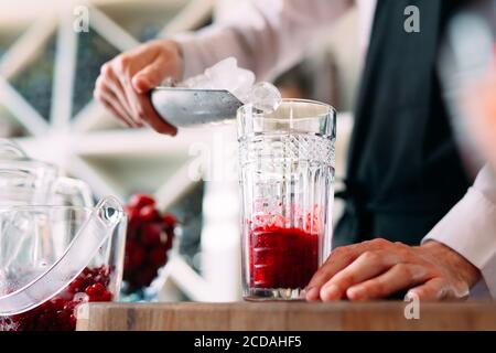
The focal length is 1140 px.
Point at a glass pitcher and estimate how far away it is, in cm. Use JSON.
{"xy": [286, 196], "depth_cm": 97.6}
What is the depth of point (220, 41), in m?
1.50
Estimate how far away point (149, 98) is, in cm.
119.3
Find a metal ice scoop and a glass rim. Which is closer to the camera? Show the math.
Metal ice scoop: pixel (194, 105), depth ≈ 110.9 cm
Glass rim: pixel (290, 100), depth ≈ 96.9 cm
Comparison: 96.9 < 110.9
Closer: glass rim
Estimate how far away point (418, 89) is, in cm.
140.5
